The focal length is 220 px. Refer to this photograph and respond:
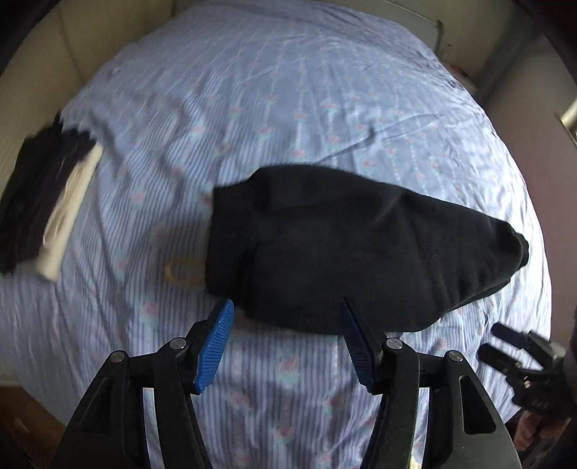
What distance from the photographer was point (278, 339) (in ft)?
0.707

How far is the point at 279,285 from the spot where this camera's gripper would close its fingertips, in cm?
3.3

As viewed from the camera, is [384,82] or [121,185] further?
[384,82]

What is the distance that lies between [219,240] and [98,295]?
0.665 feet

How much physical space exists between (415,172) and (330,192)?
229mm

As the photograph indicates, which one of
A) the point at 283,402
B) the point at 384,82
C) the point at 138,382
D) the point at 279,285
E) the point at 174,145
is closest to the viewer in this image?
the point at 138,382

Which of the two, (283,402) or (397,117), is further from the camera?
(397,117)

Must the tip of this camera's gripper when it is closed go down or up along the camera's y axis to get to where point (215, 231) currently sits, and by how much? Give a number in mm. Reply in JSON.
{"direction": "up", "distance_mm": 45}

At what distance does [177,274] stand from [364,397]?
10.14 inches

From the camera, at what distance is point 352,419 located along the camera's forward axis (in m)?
0.191

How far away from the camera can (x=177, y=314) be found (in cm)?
21.0

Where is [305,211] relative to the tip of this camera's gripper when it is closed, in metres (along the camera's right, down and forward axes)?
(0.017, -0.062, 0.053)

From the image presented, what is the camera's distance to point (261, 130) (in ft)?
0.977

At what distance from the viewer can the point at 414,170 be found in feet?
1.021

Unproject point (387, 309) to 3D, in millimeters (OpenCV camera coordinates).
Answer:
(95, 60, 182)

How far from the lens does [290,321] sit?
0.549 feet

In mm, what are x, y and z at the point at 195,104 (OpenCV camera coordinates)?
(-158, -246, 310)

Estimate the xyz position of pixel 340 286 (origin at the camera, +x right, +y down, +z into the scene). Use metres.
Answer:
(0.045, 0.034, 0.174)

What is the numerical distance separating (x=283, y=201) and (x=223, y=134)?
19.0cm

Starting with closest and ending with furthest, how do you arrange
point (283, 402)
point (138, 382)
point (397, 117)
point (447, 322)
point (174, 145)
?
point (138, 382) → point (283, 402) → point (447, 322) → point (174, 145) → point (397, 117)

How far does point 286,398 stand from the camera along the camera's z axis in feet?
0.643

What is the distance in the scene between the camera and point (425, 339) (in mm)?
226

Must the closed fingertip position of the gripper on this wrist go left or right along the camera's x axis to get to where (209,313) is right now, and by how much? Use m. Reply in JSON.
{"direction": "left", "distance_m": 0.079}

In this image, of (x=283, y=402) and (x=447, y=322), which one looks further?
(x=447, y=322)

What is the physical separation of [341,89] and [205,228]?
38.2 cm

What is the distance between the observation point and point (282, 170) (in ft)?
0.609

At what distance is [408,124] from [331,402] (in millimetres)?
494
